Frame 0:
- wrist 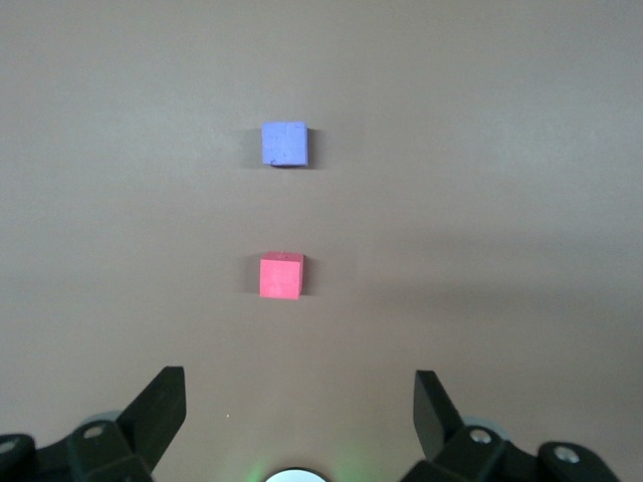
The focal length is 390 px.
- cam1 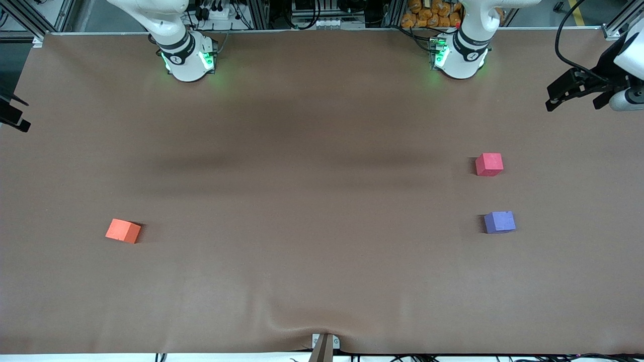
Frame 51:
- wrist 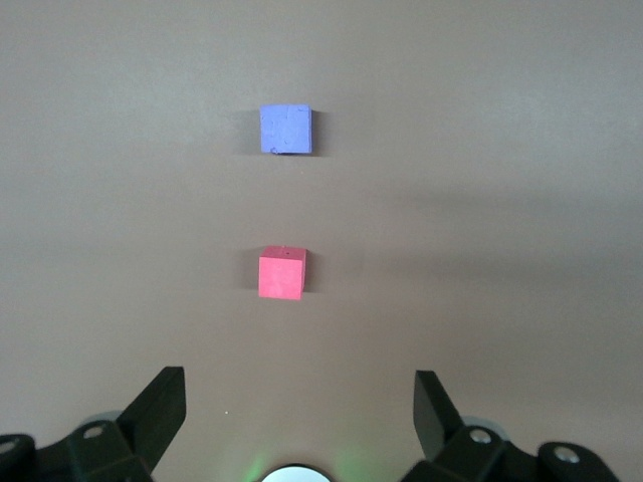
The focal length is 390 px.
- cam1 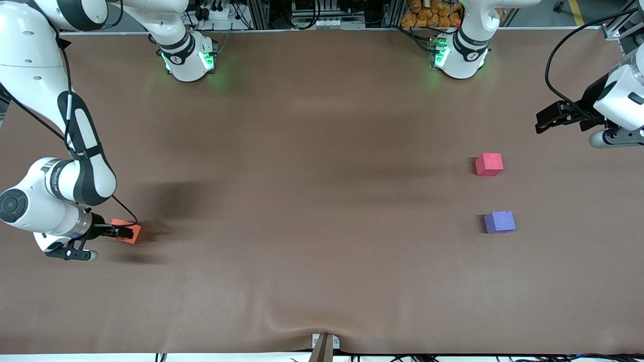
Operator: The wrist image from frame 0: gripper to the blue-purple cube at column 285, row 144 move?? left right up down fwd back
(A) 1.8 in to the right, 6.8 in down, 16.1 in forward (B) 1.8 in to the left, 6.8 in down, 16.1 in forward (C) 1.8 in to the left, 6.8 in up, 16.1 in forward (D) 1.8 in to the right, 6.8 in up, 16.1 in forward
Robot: (C)
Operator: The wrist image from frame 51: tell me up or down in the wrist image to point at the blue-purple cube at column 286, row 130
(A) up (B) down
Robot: (A)
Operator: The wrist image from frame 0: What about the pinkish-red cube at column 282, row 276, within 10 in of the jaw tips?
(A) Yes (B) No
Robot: (B)
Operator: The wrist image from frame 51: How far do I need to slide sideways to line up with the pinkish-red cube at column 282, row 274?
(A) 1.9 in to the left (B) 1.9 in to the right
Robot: (A)
